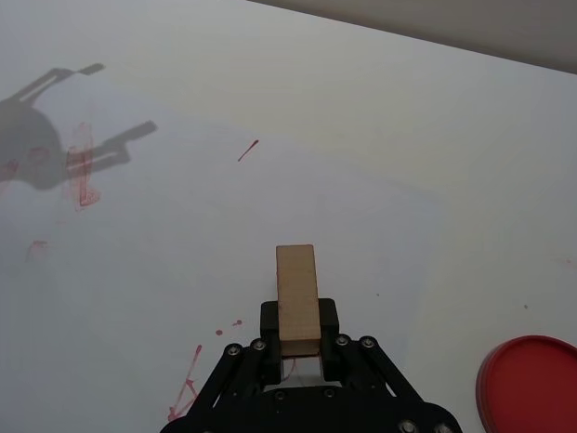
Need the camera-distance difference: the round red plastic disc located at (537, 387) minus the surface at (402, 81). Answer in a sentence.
My estimate is -0.113 metres.
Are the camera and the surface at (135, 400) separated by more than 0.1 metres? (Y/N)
Y
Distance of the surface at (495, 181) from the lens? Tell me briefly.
About 0.237 metres from the camera.
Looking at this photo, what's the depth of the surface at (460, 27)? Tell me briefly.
0.330 metres.
